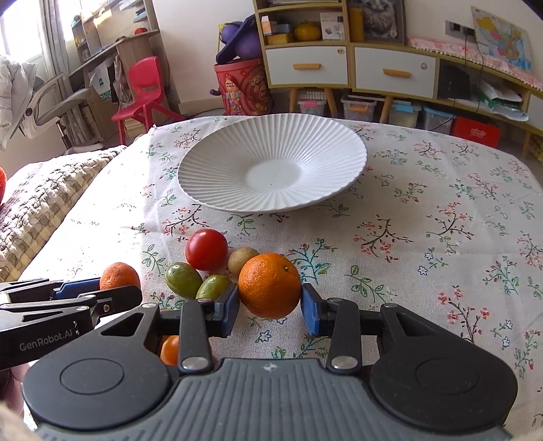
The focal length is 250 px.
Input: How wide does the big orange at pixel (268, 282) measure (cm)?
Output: Approx. 3.4 centimetres
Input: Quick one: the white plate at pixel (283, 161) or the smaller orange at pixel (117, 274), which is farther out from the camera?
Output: The white plate
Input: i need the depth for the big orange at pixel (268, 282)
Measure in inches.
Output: Approx. 5.1 inches
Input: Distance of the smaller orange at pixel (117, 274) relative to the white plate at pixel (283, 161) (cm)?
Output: Approx. 23.2 centimetres
